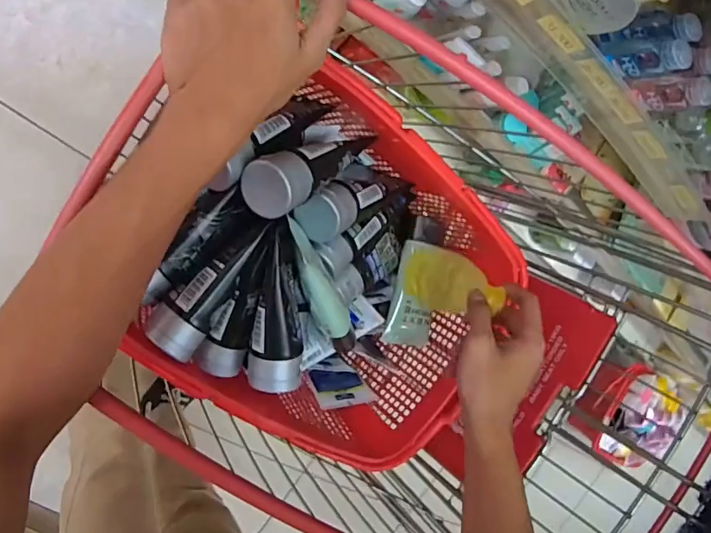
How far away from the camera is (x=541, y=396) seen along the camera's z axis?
55.6cm

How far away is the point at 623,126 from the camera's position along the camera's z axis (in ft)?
1.74

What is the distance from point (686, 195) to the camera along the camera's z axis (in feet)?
1.84

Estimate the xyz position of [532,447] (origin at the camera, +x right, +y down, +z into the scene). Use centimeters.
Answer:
(19.4, 19.5, 53.0)

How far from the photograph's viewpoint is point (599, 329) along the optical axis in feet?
1.79

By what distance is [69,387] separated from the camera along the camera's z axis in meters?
0.25

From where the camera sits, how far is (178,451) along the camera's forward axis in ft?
1.04

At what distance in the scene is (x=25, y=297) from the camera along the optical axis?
244mm

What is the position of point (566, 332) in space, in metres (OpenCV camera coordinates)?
(0.239, 0.075, 0.563)

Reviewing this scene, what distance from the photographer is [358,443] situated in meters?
0.56

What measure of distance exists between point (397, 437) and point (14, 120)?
0.83 m

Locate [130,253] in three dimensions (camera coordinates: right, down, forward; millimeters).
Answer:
(-121, -7, 269)

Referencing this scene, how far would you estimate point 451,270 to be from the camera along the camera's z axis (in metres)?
0.49
